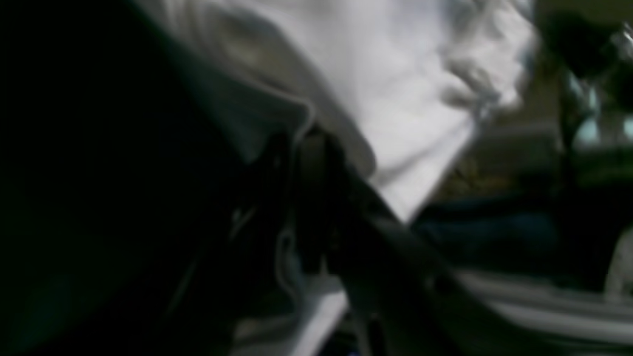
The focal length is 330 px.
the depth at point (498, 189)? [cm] It's about 94.4 cm away.
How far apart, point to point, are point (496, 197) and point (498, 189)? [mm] Somewhere around 30 mm.
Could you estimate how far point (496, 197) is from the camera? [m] 0.929 m or so.
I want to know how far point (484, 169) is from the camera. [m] 0.958 m.
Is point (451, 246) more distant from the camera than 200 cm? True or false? False
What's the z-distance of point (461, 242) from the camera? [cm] Roughly 89.9 cm from the viewpoint.
